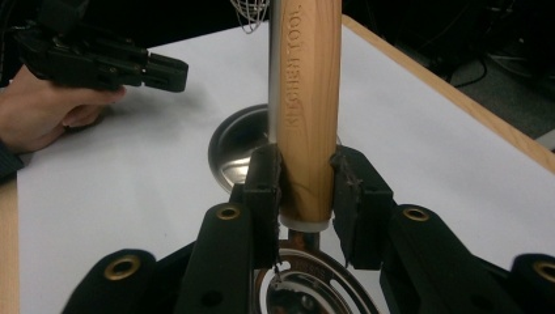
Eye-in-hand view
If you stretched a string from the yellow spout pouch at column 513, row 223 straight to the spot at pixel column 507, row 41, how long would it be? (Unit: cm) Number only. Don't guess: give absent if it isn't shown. absent
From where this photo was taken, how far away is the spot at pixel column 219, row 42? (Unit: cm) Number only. 45.2
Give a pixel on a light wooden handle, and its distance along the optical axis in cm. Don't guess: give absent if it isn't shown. column 305, row 104, 9.3 cm
